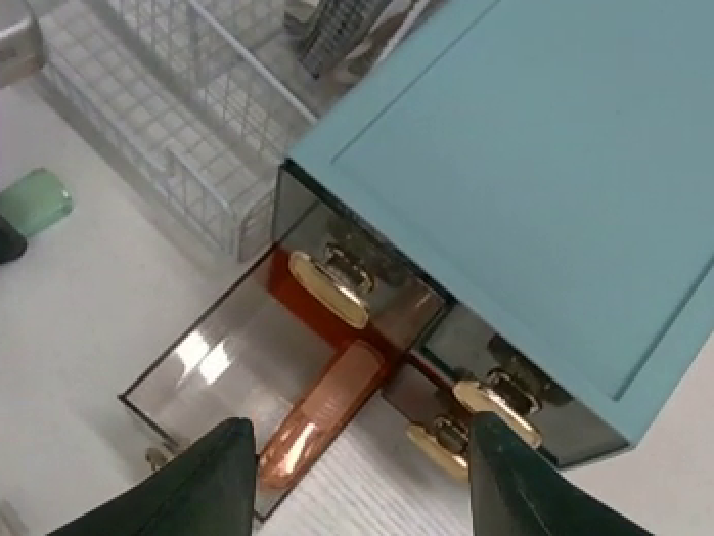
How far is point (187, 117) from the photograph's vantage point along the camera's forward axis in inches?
18.15

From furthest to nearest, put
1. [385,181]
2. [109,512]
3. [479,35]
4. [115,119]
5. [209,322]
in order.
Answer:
[115,119] > [209,322] > [479,35] > [385,181] > [109,512]

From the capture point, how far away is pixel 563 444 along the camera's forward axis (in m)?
0.32

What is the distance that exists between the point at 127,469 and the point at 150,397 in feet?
0.12

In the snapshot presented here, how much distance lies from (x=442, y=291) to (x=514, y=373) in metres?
0.04

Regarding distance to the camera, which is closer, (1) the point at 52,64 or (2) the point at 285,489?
(2) the point at 285,489

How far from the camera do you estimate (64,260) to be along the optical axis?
16.49 inches

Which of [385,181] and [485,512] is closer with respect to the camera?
[485,512]

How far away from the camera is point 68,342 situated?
1.324 feet

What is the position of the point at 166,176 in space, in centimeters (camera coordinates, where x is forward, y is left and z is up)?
(44.3, 10.1, 4.8)

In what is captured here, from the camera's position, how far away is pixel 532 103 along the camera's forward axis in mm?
323

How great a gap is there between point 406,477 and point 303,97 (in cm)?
22.4

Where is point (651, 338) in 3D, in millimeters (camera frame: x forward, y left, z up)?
(292, -108, -26)

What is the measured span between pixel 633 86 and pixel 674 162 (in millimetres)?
37

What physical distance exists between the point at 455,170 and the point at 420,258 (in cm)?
4.0

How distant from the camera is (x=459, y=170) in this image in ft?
1.00

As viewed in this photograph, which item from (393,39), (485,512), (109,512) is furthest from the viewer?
(393,39)

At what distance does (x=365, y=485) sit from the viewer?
1.312 feet

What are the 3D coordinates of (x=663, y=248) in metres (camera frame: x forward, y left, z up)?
(0.307, -0.118, 0.007)

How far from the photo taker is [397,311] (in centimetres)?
32.6

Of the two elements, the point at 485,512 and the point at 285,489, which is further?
the point at 285,489

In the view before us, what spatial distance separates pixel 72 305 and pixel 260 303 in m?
0.09

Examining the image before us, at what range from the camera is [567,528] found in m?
0.09
